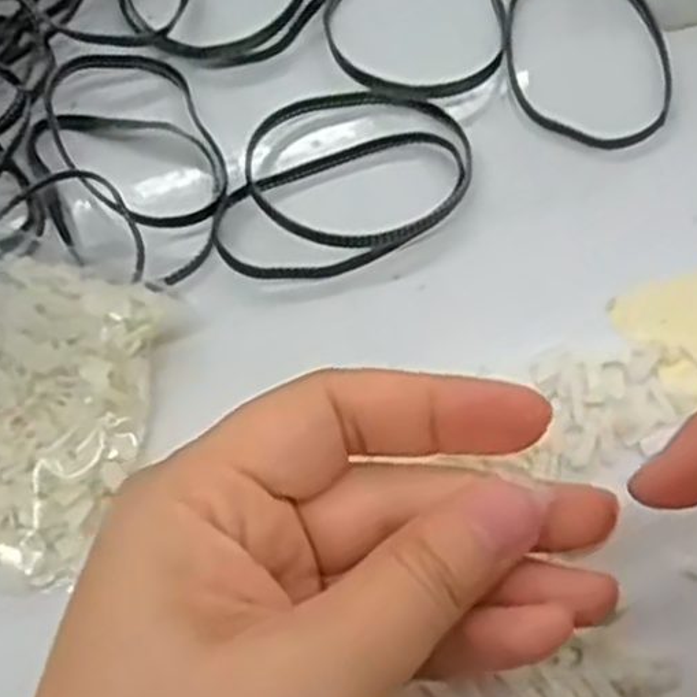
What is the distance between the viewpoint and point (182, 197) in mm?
290

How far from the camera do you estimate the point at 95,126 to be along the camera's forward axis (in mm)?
308

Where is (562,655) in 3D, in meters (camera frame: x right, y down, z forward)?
(0.051, 0.073, 0.226)

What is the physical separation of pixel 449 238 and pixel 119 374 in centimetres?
9.8

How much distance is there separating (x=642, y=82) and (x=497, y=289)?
3.19 inches

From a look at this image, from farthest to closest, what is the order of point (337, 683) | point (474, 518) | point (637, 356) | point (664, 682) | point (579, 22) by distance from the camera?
1. point (579, 22)
2. point (637, 356)
3. point (664, 682)
4. point (474, 518)
5. point (337, 683)

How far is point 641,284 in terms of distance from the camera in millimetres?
271

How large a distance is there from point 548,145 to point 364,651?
0.18 m

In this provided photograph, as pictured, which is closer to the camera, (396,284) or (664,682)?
(664,682)

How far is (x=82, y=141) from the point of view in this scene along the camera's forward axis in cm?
30.6

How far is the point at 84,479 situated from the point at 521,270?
0.13 m

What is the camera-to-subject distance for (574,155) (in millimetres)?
289

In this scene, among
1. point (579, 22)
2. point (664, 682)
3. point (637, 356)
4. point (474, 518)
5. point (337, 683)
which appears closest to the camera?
point (337, 683)

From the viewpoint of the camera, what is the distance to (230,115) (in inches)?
11.95

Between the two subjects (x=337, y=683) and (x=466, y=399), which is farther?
(x=466, y=399)

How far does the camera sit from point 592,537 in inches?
7.45

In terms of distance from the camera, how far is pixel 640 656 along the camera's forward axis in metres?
0.23

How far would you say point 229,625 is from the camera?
165mm

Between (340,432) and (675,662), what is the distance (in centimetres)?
10.3

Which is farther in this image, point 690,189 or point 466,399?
point 690,189

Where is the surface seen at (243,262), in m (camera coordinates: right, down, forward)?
(-0.029, -0.023, 0.278)

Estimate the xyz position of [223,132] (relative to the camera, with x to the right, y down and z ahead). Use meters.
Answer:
(-0.036, -0.063, 0.301)
